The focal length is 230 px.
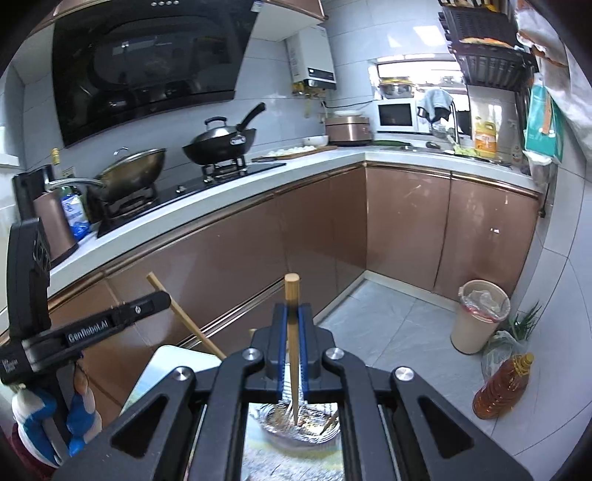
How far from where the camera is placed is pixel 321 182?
2.840ft

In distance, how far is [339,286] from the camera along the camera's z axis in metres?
1.18

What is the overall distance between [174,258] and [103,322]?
0.48 metres

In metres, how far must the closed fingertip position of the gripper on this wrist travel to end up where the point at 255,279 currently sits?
0.65

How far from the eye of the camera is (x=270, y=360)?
7.3cm

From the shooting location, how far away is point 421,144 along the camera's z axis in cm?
119.4

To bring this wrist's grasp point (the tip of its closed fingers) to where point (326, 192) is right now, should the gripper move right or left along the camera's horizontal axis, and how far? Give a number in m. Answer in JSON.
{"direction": "right", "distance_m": 0.135}

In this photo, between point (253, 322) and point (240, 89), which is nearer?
point (253, 322)

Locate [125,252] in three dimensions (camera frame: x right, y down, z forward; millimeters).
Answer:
(-404, 7, 438)

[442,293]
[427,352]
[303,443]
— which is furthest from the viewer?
[442,293]

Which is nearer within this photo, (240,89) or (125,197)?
(125,197)

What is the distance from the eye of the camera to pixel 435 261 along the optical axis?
98.6 centimetres

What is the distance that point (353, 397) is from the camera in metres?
0.05

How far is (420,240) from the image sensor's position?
100.9 cm

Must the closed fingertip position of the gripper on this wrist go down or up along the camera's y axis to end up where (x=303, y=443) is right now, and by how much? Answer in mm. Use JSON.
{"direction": "down", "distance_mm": 267}

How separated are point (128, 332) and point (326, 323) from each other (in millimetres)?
946

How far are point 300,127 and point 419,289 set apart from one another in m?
1.29

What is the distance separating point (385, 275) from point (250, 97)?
4.353 feet

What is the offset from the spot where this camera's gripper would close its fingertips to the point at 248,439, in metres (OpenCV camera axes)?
(-0.087, 0.333, 0.191)

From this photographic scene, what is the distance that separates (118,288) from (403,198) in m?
1.17

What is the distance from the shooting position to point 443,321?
3.201 feet

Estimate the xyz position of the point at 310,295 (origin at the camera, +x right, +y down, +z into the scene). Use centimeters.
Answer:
(7.9, 20.8, 101.5)

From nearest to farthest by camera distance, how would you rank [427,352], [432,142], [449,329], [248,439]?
[248,439], [427,352], [449,329], [432,142]

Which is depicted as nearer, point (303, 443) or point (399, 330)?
point (303, 443)

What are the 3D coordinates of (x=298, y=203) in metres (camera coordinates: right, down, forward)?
(0.018, -0.166, 0.806)

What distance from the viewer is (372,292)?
4.279 feet

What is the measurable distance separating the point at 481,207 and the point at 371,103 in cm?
108.0
